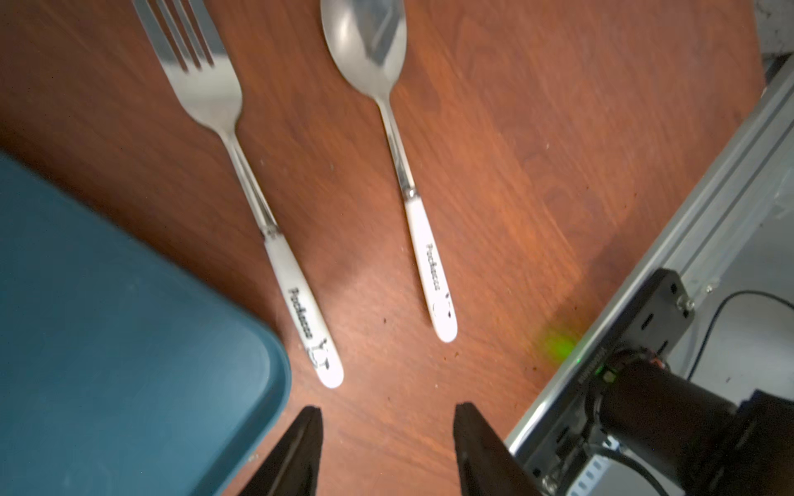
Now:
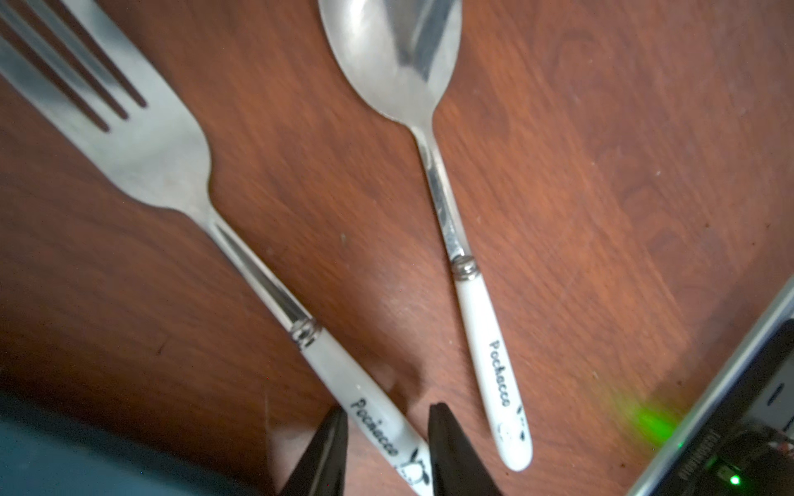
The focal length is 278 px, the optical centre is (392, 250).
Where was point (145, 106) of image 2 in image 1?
[216, 72]
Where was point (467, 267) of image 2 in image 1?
[411, 192]
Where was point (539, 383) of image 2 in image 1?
[467, 290]
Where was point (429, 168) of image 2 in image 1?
[387, 126]
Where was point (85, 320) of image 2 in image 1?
[170, 201]
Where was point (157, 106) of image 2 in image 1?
[223, 73]
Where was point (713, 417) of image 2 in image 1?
[602, 336]
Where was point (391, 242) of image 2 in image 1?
[363, 173]
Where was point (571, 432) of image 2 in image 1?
[493, 333]
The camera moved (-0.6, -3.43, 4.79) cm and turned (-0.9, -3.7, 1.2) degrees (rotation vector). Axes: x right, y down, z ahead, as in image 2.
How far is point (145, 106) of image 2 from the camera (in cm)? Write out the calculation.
In image 1: (216, 72)
Lens distortion: small, but non-square pixels can throw off triangulation
Estimated depth ≈ 6.4 cm
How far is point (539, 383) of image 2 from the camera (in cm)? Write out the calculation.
In image 1: (467, 290)
Lens distortion: small, but non-square pixels can throw off triangulation
Estimated depth ≈ 12.0 cm
